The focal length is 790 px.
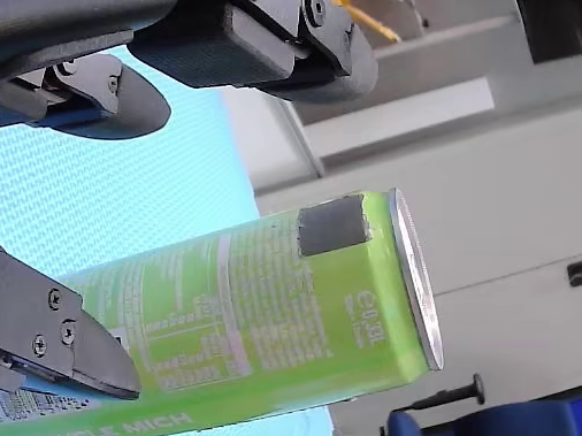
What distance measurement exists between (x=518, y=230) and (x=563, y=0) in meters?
0.775

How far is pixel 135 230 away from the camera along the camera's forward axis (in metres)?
0.387

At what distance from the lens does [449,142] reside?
2.409 meters

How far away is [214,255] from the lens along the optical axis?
0.207 meters

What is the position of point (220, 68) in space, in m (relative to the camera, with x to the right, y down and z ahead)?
(-0.013, -0.028, 0.143)

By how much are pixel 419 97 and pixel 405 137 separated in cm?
14.8

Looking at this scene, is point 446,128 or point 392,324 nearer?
point 392,324

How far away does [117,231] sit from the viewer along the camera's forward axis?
0.367 m

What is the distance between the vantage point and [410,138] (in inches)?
103.07

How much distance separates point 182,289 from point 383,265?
0.175 feet

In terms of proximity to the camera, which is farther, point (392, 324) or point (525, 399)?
point (525, 399)

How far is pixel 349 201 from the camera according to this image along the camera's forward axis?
0.205m

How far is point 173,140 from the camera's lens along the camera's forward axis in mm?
486

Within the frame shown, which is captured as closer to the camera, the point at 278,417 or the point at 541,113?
the point at 278,417

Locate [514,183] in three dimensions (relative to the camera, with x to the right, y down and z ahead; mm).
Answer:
(694, -110, 2312)

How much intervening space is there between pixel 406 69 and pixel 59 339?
8.042 feet

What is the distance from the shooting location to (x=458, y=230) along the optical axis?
2.357m

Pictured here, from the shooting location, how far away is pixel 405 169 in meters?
2.376

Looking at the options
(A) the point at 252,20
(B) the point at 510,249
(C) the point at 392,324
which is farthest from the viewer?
(B) the point at 510,249

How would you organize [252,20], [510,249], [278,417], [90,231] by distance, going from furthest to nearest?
[510,249] > [278,417] > [90,231] > [252,20]

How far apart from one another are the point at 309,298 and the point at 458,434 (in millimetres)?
2251

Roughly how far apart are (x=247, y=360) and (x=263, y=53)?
0.089 m

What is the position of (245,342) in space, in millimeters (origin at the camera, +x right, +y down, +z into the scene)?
(-11, 32, 198)
